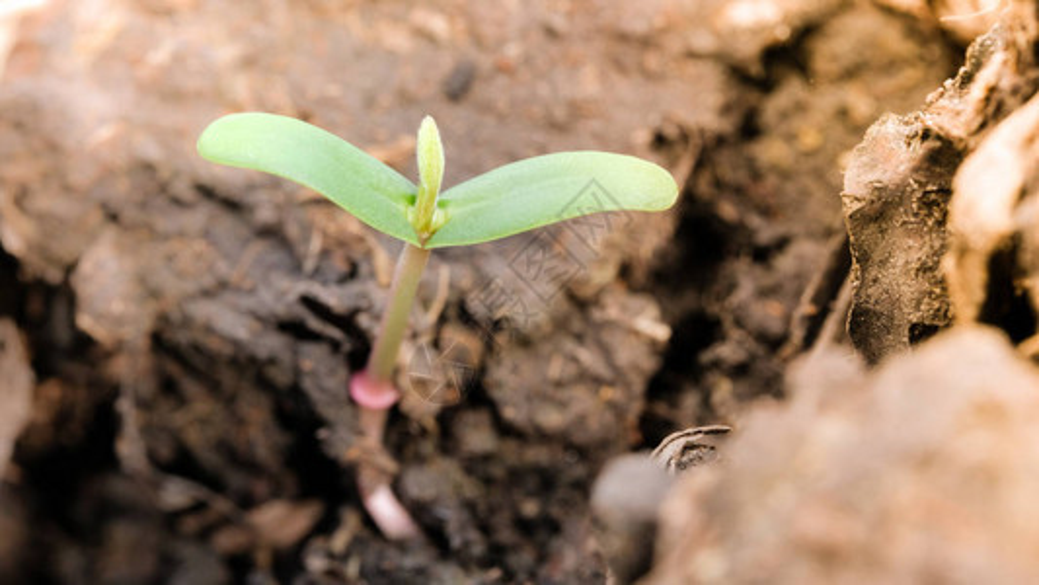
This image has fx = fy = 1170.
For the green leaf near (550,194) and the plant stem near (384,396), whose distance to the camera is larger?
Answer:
plant stem
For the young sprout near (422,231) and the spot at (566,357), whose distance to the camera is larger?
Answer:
spot at (566,357)
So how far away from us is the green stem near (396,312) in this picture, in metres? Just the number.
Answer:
0.105
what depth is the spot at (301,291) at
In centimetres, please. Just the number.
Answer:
11.9
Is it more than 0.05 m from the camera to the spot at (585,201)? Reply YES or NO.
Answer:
YES
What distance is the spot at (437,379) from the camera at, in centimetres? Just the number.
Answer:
11.9
